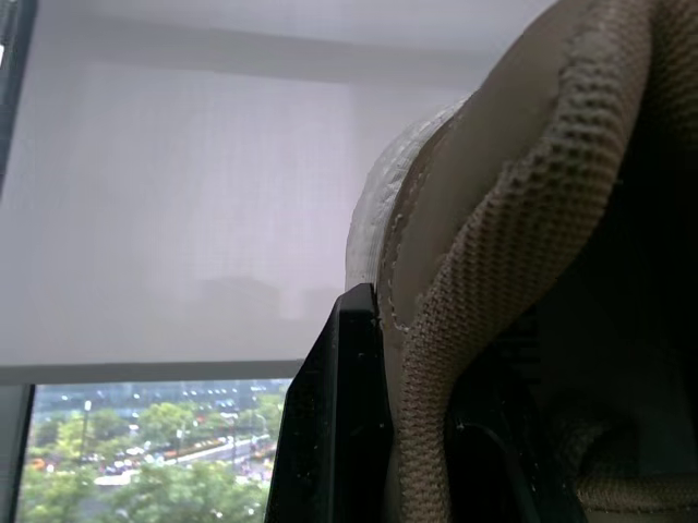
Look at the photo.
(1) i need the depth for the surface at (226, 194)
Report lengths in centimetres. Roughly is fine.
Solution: about 74 centimetres
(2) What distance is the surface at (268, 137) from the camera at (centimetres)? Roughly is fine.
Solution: about 77 centimetres
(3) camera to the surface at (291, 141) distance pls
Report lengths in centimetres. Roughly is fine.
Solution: about 78 centimetres
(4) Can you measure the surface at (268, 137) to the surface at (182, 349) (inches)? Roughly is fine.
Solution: about 16 inches
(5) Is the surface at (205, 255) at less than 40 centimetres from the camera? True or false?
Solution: false
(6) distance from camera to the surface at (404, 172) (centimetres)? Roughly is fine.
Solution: about 10 centimetres
